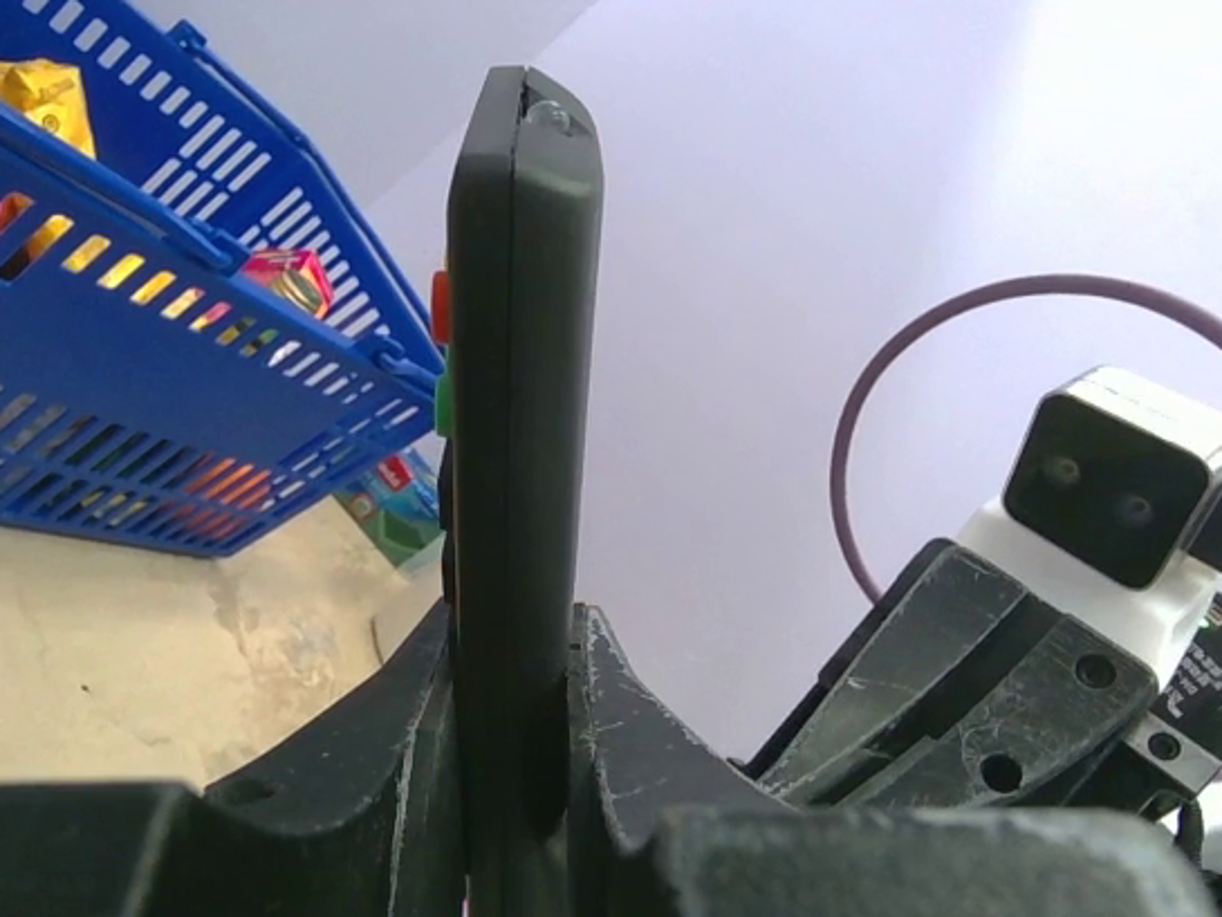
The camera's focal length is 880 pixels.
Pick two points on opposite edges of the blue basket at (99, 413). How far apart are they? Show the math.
True span ≈ 31.8 cm
Opposite edges: (140, 16), (140, 545)
Span in pixels = 545 − 16 = 529 px
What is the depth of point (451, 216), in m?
0.076
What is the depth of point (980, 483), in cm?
75.9
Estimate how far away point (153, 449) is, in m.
0.452
